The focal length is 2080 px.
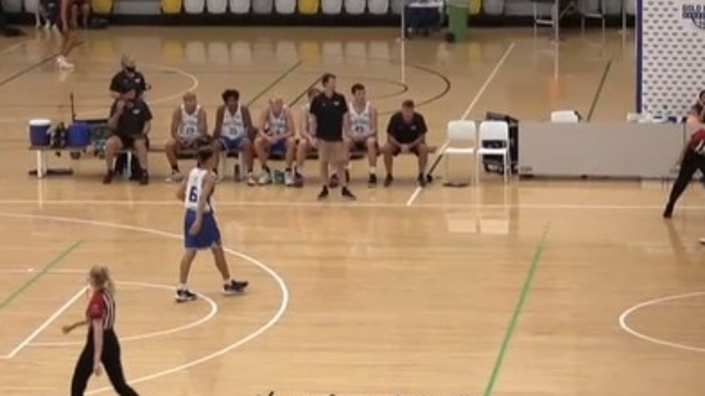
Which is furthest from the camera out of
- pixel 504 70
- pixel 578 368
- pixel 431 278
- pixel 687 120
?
pixel 504 70

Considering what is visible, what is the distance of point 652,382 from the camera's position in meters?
19.2

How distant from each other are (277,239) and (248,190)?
123 inches

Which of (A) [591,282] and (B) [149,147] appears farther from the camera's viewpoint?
(B) [149,147]

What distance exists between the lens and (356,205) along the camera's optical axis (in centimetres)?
2736

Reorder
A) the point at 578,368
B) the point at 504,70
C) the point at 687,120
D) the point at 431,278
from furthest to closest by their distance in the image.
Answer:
the point at 504,70 → the point at 687,120 → the point at 431,278 → the point at 578,368

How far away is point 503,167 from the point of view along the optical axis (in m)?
29.1

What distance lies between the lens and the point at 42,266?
79.3 feet

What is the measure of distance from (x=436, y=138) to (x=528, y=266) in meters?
7.88

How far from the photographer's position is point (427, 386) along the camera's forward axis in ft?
62.7

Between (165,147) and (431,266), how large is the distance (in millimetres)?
6426

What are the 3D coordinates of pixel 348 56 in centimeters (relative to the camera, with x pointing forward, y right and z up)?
(4143, -7, 282)

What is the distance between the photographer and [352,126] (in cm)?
2851

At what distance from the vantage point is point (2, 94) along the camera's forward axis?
1456 inches

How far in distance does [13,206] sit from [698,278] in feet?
31.2

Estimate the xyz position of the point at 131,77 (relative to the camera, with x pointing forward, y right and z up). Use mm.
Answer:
(29958, -3162, 1724)

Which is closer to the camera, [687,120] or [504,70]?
[687,120]

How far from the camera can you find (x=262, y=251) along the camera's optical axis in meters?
24.7

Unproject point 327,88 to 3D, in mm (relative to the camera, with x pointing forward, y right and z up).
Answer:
(27651, -333, 1452)

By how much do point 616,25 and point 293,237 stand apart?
2084cm

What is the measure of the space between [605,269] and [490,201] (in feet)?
13.5

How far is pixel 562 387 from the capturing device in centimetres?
1908

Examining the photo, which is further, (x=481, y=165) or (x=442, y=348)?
(x=481, y=165)
